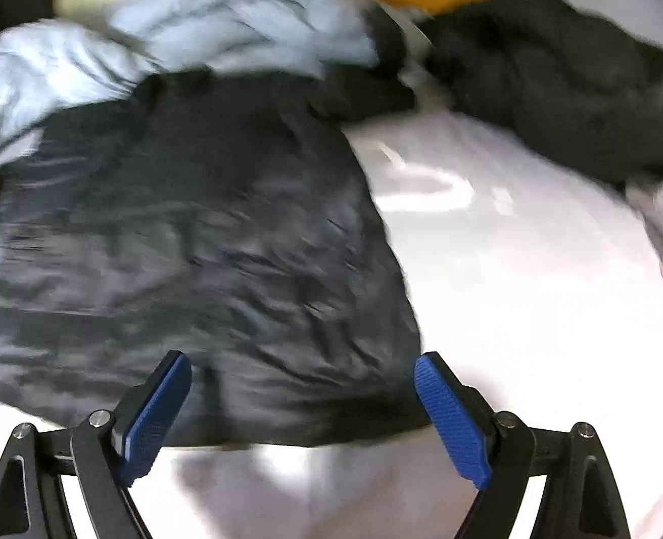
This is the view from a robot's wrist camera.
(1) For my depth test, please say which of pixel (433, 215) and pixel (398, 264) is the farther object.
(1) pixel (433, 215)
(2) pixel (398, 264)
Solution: 1
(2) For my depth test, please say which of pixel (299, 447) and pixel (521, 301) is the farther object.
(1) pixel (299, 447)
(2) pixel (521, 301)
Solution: 2
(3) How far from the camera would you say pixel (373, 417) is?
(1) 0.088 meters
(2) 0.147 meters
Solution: 2
